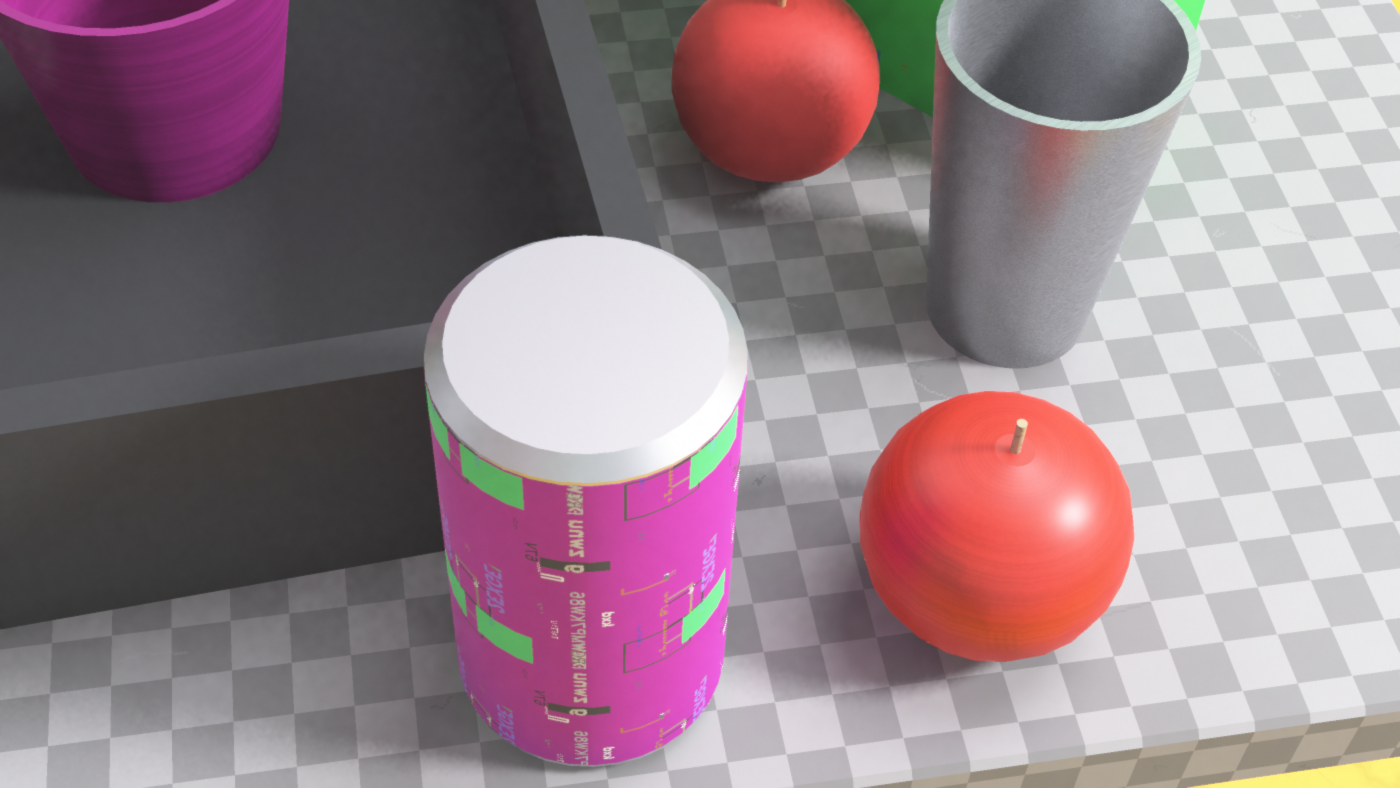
**Question:** Calculate the distance from point (x=1319, y=434) to the can @ (x=588, y=491). In inches, please.
**Answer:** 10.0 inches

**Question:** Given 38 inches, is the cup @ (x=1041, y=177) nearer the camera than that? Reply YES or NO.
**Answer:** YES

**Question:** how much further back is point (x=231, y=184) compared to the can @ (x=588, y=491)
In inches, please.
**Answer:** 8.1 inches

